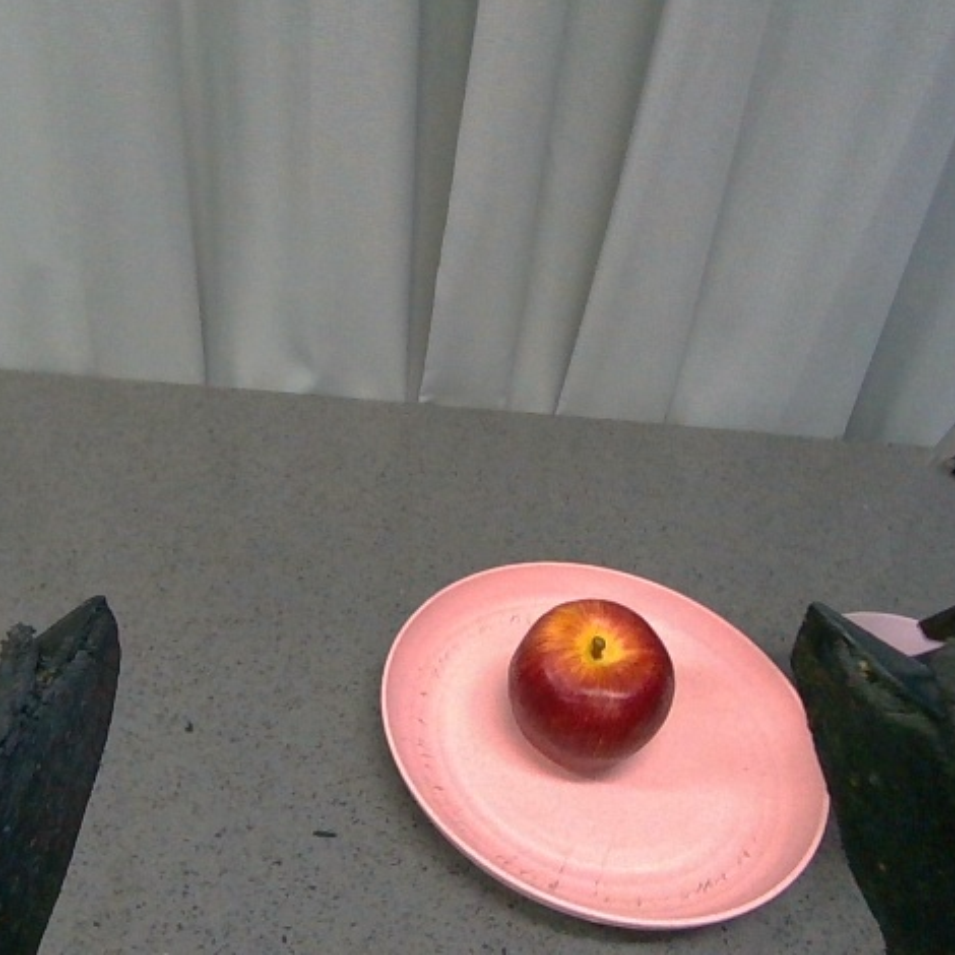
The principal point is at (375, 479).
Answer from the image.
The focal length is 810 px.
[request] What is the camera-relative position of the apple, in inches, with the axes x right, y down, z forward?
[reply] (4.0, 3.6, 15.0)
